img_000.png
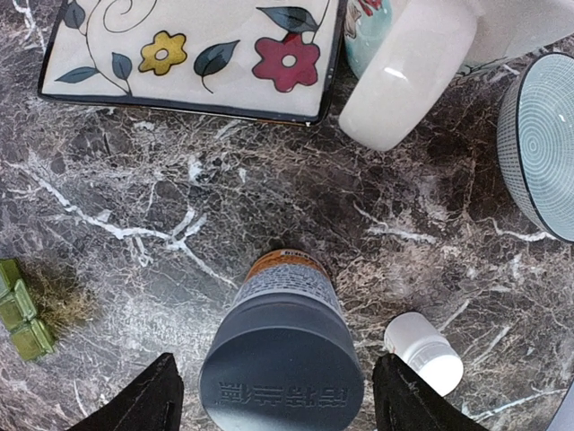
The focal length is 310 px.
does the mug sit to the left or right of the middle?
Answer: right
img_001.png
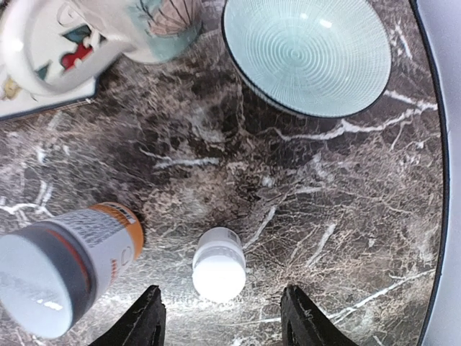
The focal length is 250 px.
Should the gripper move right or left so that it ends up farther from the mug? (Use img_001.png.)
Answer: right
